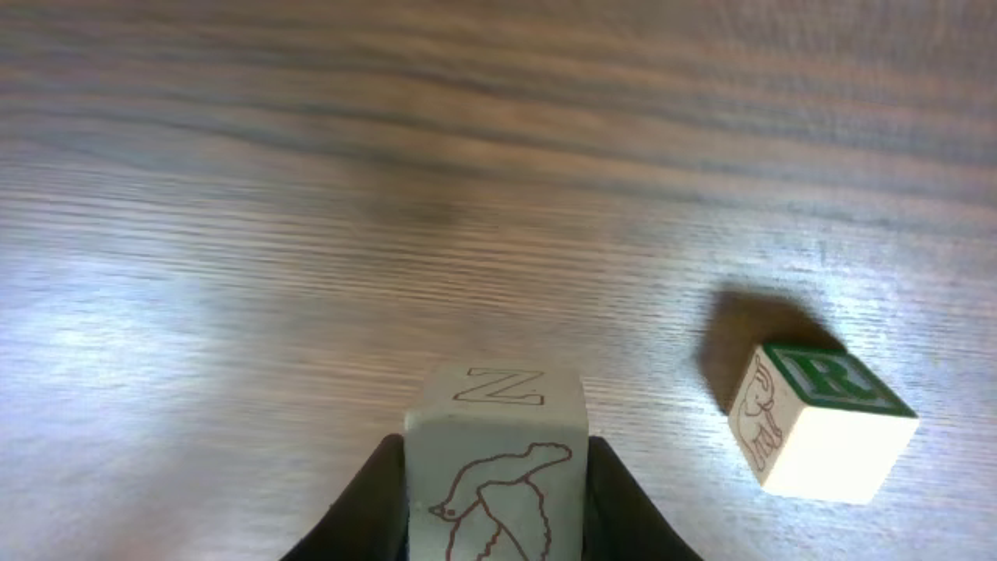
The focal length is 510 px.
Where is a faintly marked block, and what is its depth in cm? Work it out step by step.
Pixel: (496, 423)
Edges: (405, 461), (586, 461)
Size in pixels = 586 - 405 = 181 px
Real size: about 2.9 cm
Distance = focal length * real size / size in pixels = 510 * 2.9 / 181 = 8.2 cm
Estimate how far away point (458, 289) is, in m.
0.15
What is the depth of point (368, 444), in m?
0.18
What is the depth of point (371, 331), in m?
0.16
